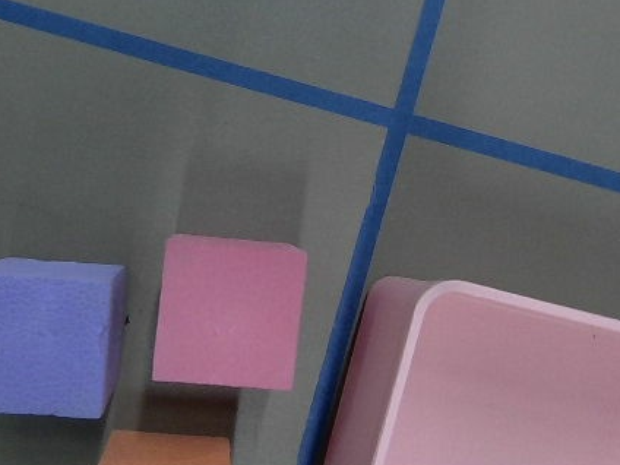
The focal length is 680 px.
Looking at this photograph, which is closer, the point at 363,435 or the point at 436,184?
the point at 363,435

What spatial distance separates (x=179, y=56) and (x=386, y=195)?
125 mm

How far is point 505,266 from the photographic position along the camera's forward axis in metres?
0.36

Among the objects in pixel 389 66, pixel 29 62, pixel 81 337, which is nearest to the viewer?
pixel 81 337

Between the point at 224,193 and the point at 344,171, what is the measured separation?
0.06 meters

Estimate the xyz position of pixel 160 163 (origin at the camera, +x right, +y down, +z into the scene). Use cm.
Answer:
(-7.4, -3.4, 33.0)

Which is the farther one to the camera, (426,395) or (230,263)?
(426,395)

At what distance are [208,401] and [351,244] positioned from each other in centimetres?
10.8

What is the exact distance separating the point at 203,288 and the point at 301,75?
125mm

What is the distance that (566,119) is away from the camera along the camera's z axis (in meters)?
0.36

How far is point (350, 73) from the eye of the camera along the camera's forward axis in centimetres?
34.3

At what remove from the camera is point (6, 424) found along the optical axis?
32.4 centimetres

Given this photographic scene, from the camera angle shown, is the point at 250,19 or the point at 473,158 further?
the point at 473,158

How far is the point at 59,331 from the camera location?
0.884 feet

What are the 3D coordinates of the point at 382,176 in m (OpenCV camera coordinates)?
(0.036, -0.029, 0.348)

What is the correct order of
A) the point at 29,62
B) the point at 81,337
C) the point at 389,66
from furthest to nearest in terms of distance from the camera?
the point at 389,66 > the point at 29,62 > the point at 81,337

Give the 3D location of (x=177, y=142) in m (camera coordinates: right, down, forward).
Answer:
(-0.065, -0.045, 0.331)

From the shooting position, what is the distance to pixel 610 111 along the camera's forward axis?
1.201 feet

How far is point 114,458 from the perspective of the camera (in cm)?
29.9

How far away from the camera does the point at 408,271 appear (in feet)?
1.16

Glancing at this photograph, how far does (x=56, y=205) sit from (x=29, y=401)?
100 mm

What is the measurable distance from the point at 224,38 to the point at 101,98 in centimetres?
6.7

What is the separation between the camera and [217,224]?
336 mm
